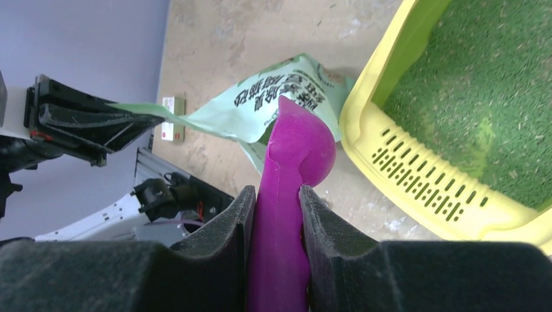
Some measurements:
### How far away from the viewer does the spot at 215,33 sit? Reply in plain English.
It's 66.0 cm away.

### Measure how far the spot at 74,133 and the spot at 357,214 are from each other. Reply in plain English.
Around 41.8 cm, point to point.

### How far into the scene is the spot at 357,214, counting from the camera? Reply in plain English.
The spot at 357,214 sits about 48.4 cm away.

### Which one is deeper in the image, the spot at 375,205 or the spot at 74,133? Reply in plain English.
The spot at 375,205 is farther.

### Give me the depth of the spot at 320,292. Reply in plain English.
Approximately 7.2 cm.

